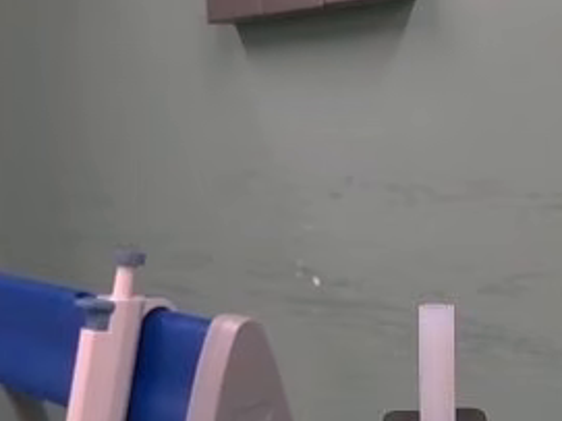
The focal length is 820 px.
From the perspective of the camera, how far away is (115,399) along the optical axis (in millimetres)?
466

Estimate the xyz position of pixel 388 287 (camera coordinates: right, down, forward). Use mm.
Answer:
(109, 77, 824)

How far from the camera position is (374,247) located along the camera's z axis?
83.1 centimetres

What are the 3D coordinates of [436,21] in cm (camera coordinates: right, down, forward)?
(14.7, -17.9, 75.3)

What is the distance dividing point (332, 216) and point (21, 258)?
2.031 ft

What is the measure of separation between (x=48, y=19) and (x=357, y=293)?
638 mm

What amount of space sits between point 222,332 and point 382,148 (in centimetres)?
41.7

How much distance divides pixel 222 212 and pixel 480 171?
1.144 ft

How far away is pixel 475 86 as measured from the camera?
28.78 inches

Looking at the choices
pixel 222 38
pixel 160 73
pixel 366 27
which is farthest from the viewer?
pixel 160 73

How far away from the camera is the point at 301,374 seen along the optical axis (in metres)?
0.918

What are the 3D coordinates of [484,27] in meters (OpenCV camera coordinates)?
(0.185, -0.166, 0.719)

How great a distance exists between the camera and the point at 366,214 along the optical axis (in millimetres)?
835

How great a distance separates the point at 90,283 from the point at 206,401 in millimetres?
777

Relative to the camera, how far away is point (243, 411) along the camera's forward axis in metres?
0.439

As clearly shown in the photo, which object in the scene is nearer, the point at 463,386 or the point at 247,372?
the point at 247,372

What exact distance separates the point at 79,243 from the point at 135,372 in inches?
28.71

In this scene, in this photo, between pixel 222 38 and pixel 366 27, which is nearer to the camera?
pixel 366 27

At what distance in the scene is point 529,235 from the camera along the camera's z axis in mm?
711

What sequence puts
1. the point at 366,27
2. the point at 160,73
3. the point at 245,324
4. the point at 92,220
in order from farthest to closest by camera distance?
the point at 92,220 → the point at 160,73 → the point at 366,27 → the point at 245,324

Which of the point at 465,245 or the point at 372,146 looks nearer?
the point at 465,245

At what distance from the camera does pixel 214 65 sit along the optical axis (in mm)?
964

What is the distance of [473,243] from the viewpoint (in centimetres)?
75.1
